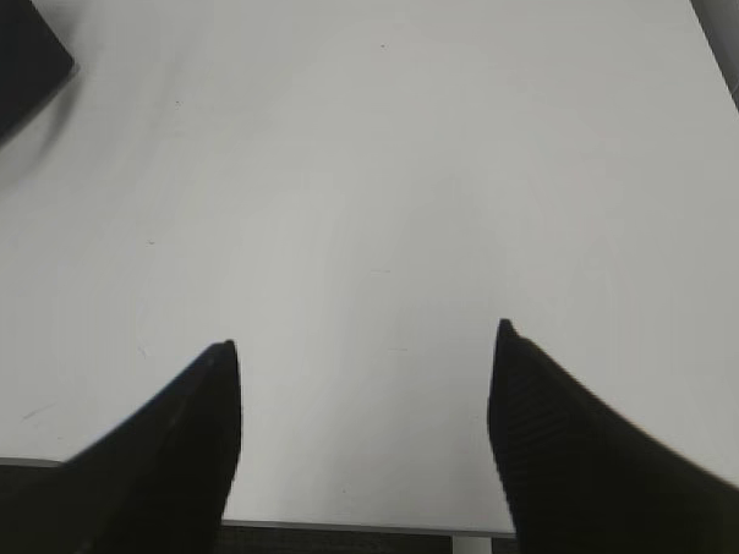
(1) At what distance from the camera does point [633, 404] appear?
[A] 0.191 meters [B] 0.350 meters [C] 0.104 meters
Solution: [B]
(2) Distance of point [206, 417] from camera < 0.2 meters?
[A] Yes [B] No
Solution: [A]
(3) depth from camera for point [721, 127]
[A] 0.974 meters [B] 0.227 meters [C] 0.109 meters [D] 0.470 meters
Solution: [D]
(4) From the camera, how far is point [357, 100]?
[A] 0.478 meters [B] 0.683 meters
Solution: [A]
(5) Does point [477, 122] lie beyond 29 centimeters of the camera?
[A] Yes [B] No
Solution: [A]
